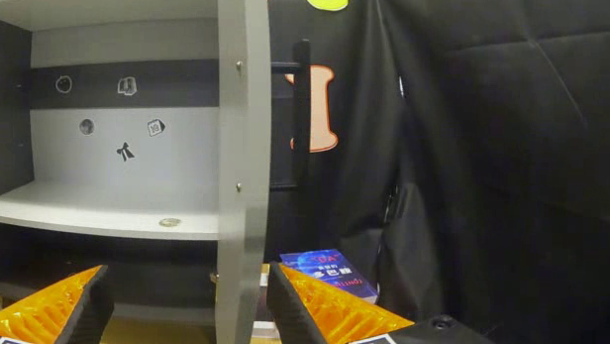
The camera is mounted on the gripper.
Operator: The shoe cabinet at (108, 70) is how far from the camera? No need to be exact. Say it as you would aloud.
Robot: fifty-five centimetres
Operator: Which is closer to where the photo was taken from, the spot at pixel (381, 221) or the spot at pixel (158, 187)?
Robot: the spot at pixel (158, 187)
Operator: Please identify which of the spot at pixel (58, 238) and the spot at pixel (61, 296) is nearest the camera.
Robot: the spot at pixel (61, 296)
Operator: Give me the depth of the spot at pixel (204, 177). No need to be exact. Say it as you would aloud.
Robot: sixty-eight centimetres
Operator: Find the depth of the spot at pixel (366, 79). No need to be exact. Say it as you would aloud.
Robot: ninety-three centimetres
